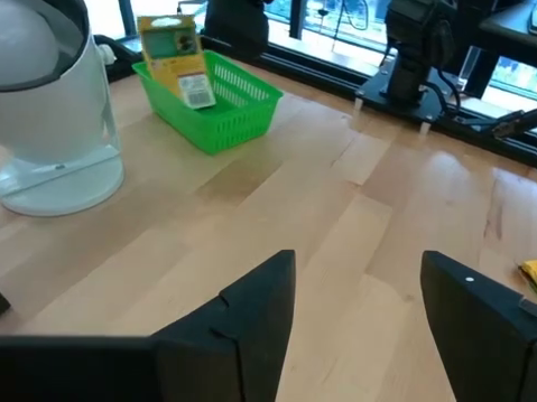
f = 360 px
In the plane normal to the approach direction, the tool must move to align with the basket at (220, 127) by 12.3 centimeters left and 0.0 centimeters up.
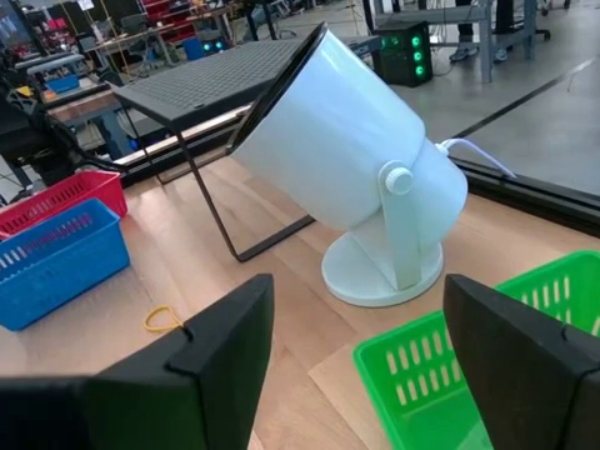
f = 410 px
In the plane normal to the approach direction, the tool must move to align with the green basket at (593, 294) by 14.3 centimeters right and 6.4 centimeters down.
